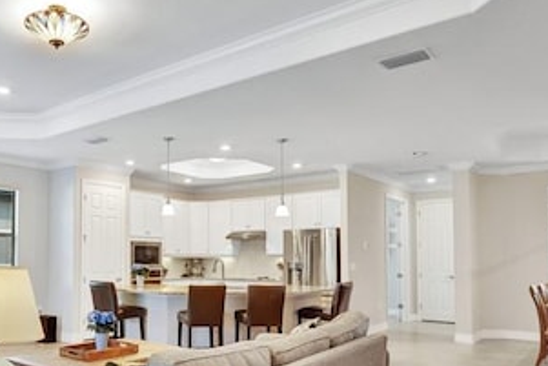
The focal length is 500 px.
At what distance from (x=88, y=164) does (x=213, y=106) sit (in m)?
2.99

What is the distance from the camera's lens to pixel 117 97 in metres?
4.60

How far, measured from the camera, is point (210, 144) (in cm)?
605

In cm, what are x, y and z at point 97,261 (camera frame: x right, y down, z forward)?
(-254, 111, 678)

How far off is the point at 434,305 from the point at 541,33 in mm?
7324

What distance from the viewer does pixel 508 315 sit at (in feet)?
27.1

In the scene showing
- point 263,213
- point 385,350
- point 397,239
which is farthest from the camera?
point 397,239

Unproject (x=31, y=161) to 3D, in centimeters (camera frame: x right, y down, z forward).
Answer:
(-330, -34, 639)

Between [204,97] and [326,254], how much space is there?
4215 mm

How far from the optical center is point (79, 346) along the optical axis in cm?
332

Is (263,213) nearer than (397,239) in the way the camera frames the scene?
Yes

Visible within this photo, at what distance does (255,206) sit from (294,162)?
1616mm

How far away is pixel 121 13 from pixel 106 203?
426 centimetres

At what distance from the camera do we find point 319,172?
8313 millimetres

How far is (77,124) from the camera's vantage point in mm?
4954

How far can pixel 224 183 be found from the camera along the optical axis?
910 centimetres

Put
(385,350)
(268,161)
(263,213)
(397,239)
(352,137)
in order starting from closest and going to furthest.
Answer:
(385,350)
(352,137)
(268,161)
(263,213)
(397,239)

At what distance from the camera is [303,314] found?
20.4ft

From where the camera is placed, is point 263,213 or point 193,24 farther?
point 263,213

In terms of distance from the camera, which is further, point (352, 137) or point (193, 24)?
point (352, 137)

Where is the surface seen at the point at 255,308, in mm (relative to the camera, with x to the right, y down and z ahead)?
(-204, 1321, 5216)

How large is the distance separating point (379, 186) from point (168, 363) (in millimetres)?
7621

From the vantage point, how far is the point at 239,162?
8.60m
